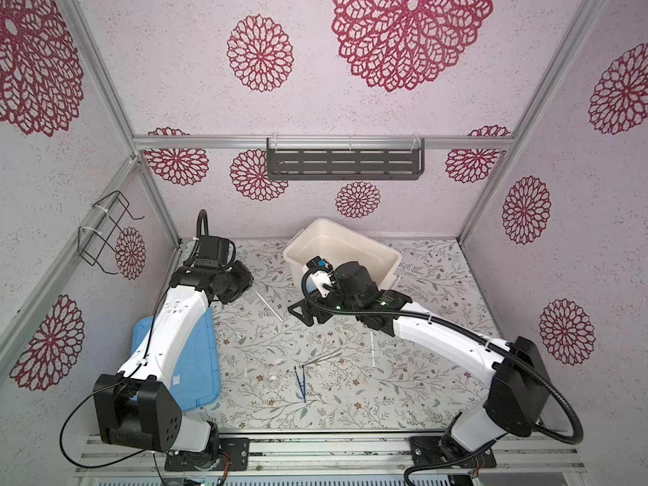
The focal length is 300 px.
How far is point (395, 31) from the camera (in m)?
0.750
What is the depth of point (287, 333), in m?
0.976
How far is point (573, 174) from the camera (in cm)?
76.4
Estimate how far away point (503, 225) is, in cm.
104.1
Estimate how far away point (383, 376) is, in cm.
88.9
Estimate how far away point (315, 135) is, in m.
0.947
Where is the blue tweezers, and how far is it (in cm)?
(302, 383), 86.7 cm
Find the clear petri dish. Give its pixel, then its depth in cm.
(273, 379), 87.8 cm
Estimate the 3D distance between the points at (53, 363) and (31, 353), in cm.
6.5
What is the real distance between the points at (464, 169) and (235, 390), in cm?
103.8
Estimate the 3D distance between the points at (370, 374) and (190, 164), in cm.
89.3
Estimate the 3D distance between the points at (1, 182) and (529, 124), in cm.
129.0
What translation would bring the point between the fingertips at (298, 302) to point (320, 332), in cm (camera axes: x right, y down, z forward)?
6.6, 11.8, 18.8
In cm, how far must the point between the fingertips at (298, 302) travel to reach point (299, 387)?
26.2
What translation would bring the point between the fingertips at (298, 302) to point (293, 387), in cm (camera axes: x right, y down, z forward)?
-1.8, 25.0, 7.5
